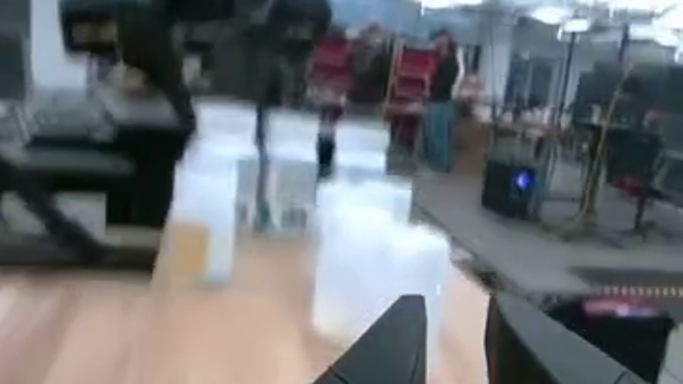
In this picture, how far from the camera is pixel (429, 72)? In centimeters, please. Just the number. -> 436.2
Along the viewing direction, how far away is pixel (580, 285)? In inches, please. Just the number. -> 125.2
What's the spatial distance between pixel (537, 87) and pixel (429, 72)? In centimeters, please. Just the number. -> 77.4
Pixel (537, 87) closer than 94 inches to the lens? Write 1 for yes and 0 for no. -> 0
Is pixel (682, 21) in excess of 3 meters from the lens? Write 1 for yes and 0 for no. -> 1
